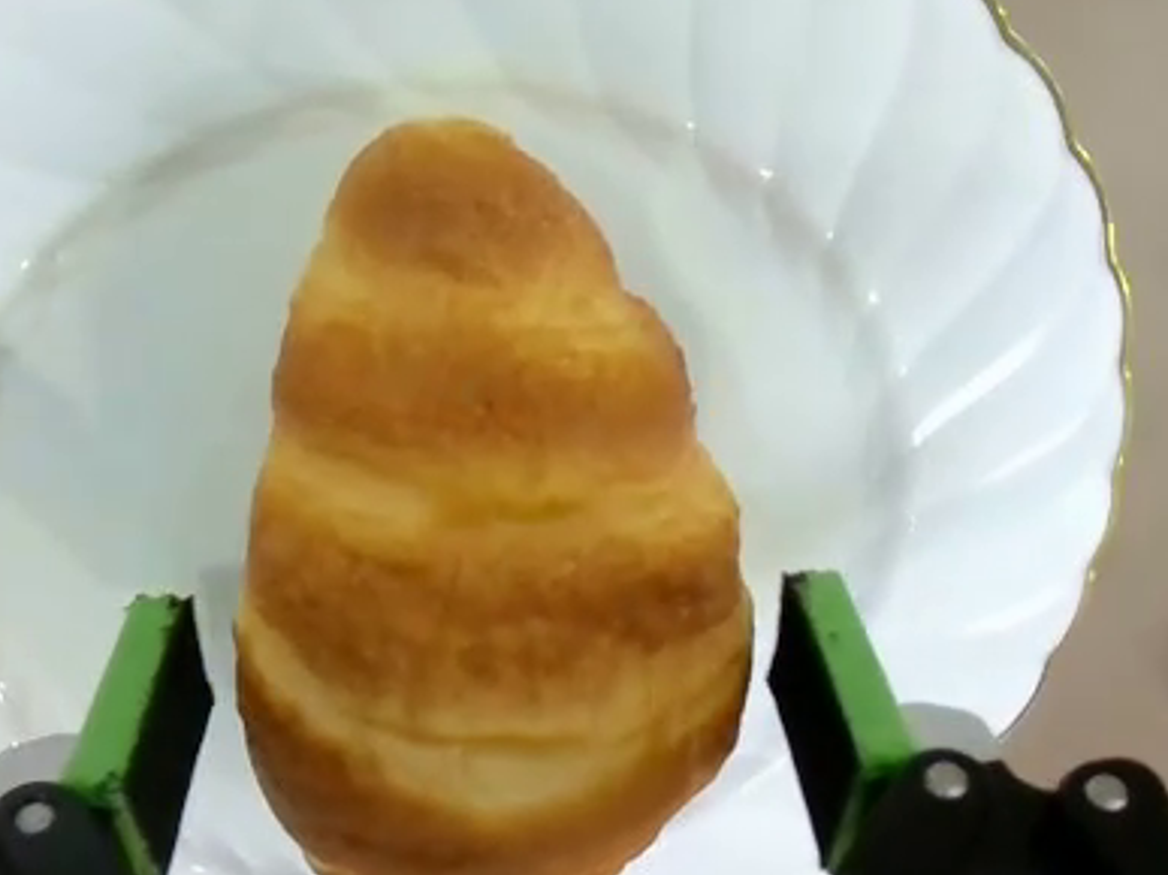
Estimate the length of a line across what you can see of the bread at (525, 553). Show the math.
Actual size ≈ 5.8 cm
Endpoints: (245, 553), (740, 553)
Size in pixels = 740 - 245 = 495 px
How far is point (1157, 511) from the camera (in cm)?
17.5
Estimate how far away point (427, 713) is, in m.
0.11
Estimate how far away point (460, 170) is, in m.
0.11
